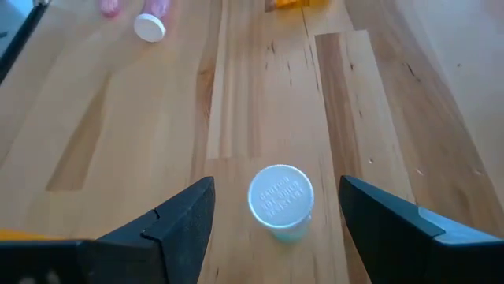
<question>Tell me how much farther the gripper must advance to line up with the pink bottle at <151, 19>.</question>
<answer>Looks like 0.165 meters.</answer>
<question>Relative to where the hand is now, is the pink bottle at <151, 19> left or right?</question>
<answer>My answer: left.</answer>
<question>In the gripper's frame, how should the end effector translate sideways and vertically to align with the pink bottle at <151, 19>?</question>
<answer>Shift 0.110 meters left and 0.080 meters up.</answer>
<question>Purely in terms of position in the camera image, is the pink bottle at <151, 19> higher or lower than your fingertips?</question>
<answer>In the camera image, the pink bottle at <151, 19> appears higher than the fingertips.</answer>
